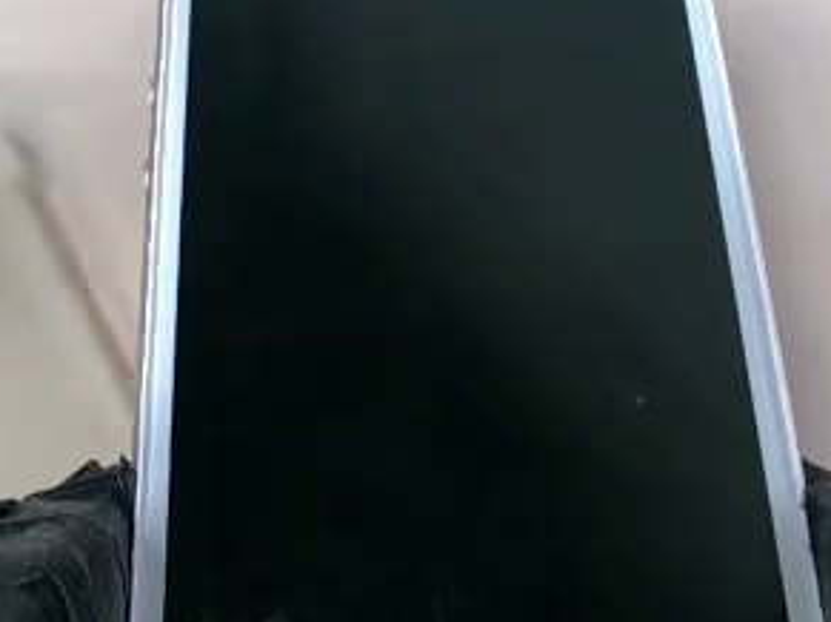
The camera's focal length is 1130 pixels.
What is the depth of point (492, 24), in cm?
11.3
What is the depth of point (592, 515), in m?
0.092
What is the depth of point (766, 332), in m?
0.098
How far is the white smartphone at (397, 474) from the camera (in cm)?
9.4
